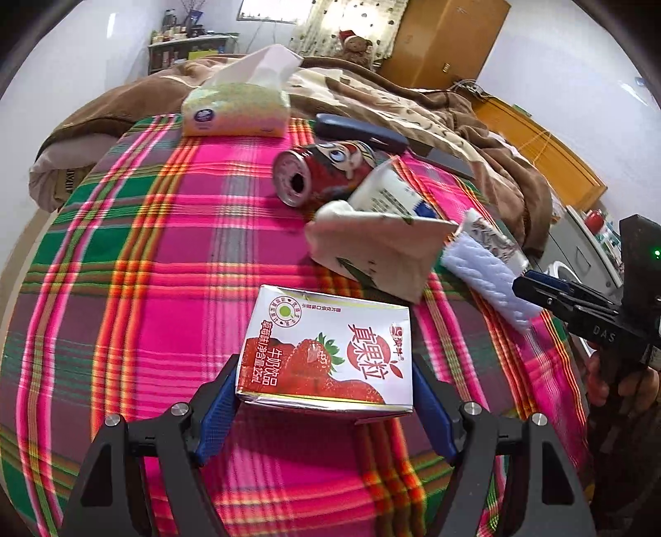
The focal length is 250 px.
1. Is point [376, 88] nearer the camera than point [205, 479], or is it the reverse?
Looks like point [205, 479].
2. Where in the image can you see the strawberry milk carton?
[326, 364]
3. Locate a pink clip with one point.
No pink clip in view, so I can't say.
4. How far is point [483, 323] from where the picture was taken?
187mm or so.
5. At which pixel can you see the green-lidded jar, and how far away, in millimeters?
I can't tell, because I don't see any green-lidded jar.
